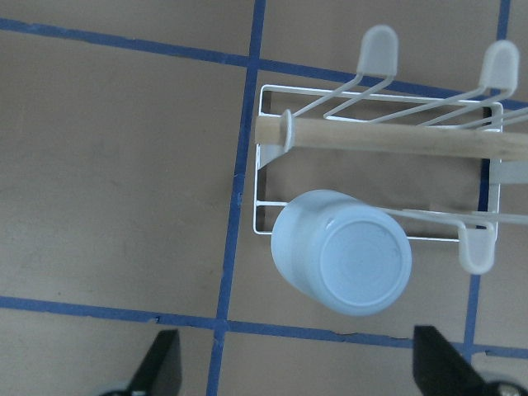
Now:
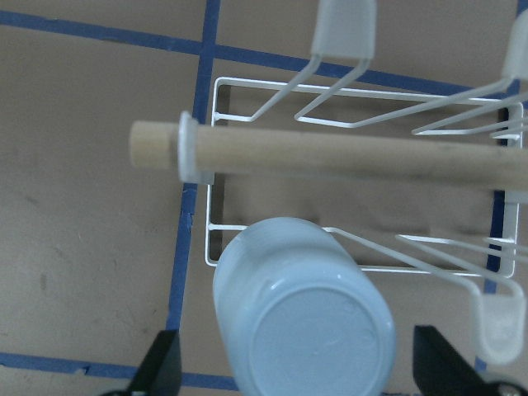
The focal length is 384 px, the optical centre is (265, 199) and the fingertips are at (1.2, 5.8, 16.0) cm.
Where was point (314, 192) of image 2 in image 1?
[338, 176]
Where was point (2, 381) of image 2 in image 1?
[90, 329]
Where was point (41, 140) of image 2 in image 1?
[122, 135]
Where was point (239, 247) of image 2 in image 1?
[296, 208]
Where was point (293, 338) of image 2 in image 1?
[347, 253]
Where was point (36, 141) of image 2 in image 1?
[118, 136]
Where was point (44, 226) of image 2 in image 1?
[124, 204]
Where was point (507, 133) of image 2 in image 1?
[490, 127]
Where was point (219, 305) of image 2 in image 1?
[286, 245]
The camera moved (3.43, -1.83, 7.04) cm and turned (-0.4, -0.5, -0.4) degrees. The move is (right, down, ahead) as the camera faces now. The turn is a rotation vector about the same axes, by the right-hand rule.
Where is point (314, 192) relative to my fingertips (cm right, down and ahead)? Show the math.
Same point in image 1: (338, 176)
Lens distortion: small
Corrected for the turn = (338, 176) rotated by (0.4, 0.5, 0.4) degrees = (342, 174)
Parallax in x = 342 - 314 = 28 px
Pixels from centre = 342 - 265 = 77 px
Depth = (focal length × move right - pixels from centre × move ahead) / parallax = (384 × 3.43 - 77 × 7.04) / 28 = (1317.12 - 542.08) / 28 = 775.04 / 28 = 27.7 cm
Right of the camera = (x - centre x) × depth / focal length = (314 - 265) × 27.7 / 384 = 3.5 cm
Down from the camera = (y - centre y) × depth / focal length = (192 - 199) × 27.7 / 384 = -0.5 cm
Offset = (right, down, depth) - fingertips = (3.5, -0.5, 27.7) - (1.2, 5.8, 16.0) = (2.3, -6.3, 11.7) cm
Is that point where the fingertips would close? no
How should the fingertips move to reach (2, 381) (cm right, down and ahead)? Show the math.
Same point in image 1: (90, 329)
Lens distortion: small
Corrected for the turn = (90, 329) rotated by (0.4, 0.5, 0.4) degrees = (94, 324)
Parallax in x = 94 - 2 = 92 px
Pixels from centre = 94 - 265 = -171 px
Depth = (focal length × move right - pixels from centre × move ahead) / parallax = (384 × 3.43 - (-171) × 7.04) / 92 = (1317.12 - (-1203.84)) / 92 = 2520.96 / 92 = 27.4 cm
Right of the camera ≈ -18.9 cm
Down from the camera ≈ 13.2 cm
Offset = (right, down, depth) - fingertips = (-18.9, 13.2, 27.4) - (1.2, 5.8, 16.0) = (-20.1, 7.4, 11.4) cm
Is that point where the fingertips would close? no
